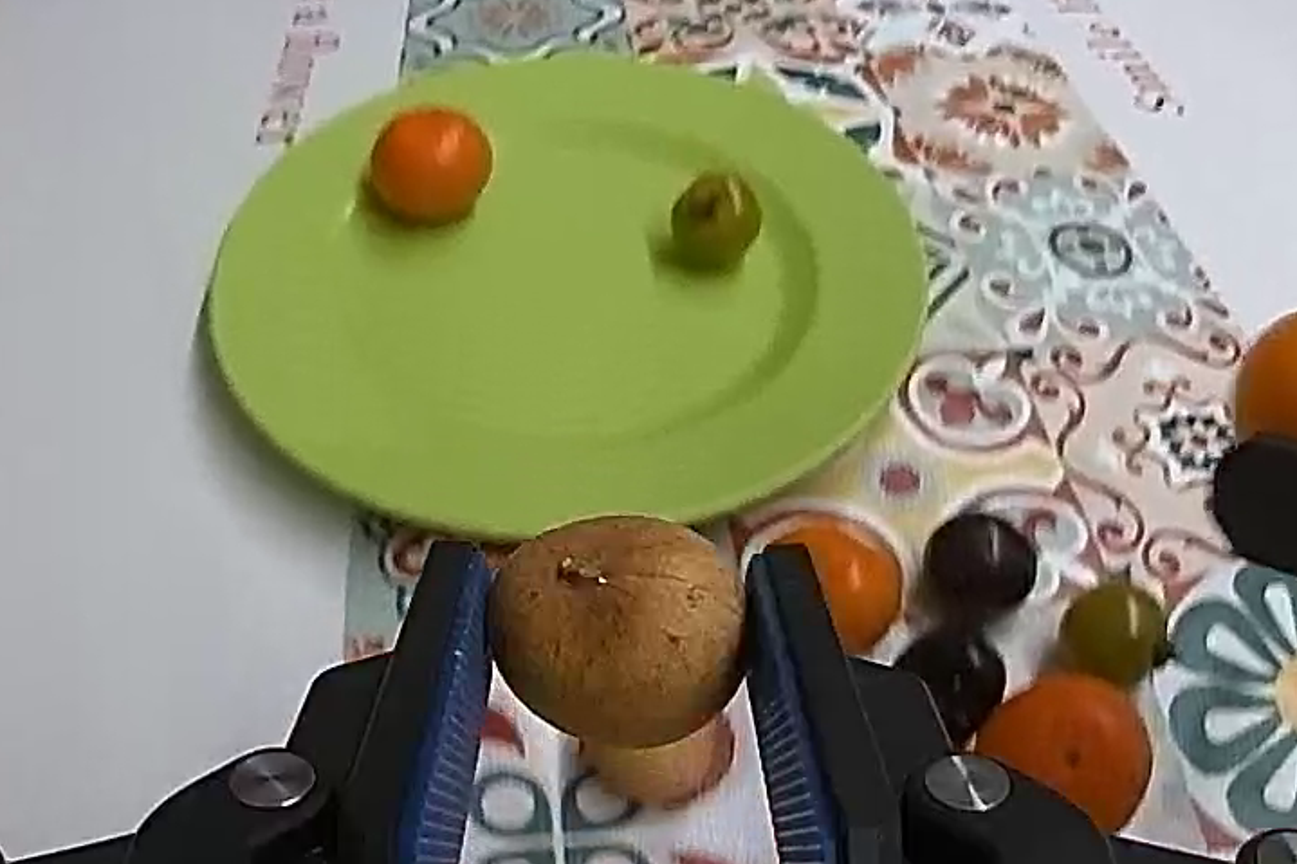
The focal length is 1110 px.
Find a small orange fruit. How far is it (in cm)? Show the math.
Position in the image: (430, 165)
Opposite edges: (367, 167), (493, 167)
Size in the image = 493 - 367 = 126 px
True size ≈ 4.2 cm
Distance = focal length · true size / size in the image = 1110 · 4.2 / 126 = 37.0 cm
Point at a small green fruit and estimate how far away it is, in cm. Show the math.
Position in the image: (717, 217)
Opposite edges: (707, 274), (724, 168)
Size in the image = √((724 - 707)² + (274 - 168)²) = 107 px
True size ≈ 3.4 cm
Distance = focal length · true size / size in the image = 1110 · 3.4 / 107 = 35.3 cm
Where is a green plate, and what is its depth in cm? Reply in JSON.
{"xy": [448, 368], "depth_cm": 32.4}
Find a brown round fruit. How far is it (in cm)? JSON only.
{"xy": [619, 623], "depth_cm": 10.4}
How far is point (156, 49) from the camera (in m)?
0.484
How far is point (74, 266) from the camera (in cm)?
36.9
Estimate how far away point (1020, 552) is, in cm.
25.9
